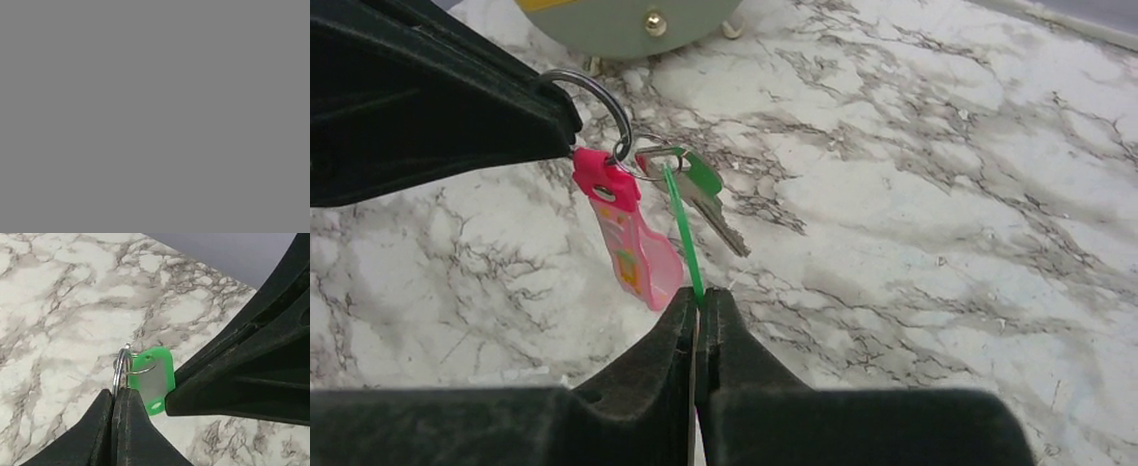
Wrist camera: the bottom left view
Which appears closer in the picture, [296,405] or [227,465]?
[296,405]

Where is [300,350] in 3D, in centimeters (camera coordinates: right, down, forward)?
(6.7, 0.0, 19.0)

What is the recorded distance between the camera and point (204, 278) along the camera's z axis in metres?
0.691

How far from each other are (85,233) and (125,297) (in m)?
0.182

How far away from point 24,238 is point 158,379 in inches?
21.52

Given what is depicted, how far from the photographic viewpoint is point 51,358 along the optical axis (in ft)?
1.606

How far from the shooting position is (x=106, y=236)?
0.715 metres

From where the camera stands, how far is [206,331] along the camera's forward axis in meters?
0.592

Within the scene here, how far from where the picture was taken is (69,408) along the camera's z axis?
446 millimetres

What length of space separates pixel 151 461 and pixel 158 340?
18.66 inches

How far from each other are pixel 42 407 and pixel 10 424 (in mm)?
39

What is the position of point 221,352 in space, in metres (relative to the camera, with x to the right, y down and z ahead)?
(0.031, 0.002, 0.196)

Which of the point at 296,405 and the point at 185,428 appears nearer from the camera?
the point at 296,405

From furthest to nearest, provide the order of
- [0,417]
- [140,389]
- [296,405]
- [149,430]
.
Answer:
[0,417], [296,405], [140,389], [149,430]

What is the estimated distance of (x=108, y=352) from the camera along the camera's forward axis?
0.517 meters

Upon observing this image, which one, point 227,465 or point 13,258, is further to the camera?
point 13,258

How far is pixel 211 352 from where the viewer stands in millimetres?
197

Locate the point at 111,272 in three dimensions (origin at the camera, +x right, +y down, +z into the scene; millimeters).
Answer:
(-70, -123, 644)

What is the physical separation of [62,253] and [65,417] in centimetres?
31.7

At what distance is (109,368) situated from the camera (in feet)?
1.638

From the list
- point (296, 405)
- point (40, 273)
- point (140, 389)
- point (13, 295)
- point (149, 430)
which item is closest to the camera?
point (149, 430)

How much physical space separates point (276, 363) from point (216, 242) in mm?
583

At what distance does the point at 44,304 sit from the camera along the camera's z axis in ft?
1.817
